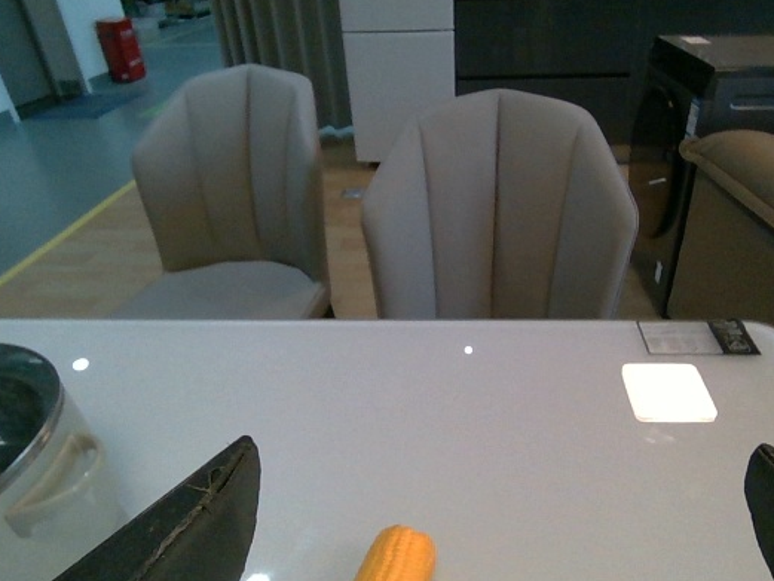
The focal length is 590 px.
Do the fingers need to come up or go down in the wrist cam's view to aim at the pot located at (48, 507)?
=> down
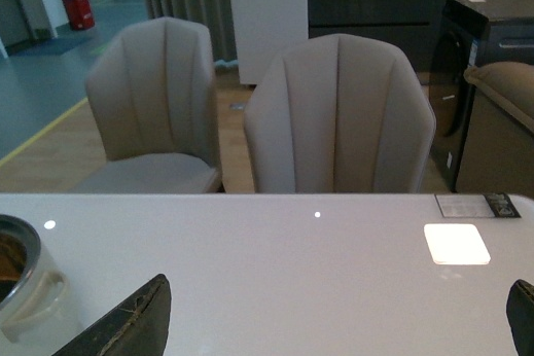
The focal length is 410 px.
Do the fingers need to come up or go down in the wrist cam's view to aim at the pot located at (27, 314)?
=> down
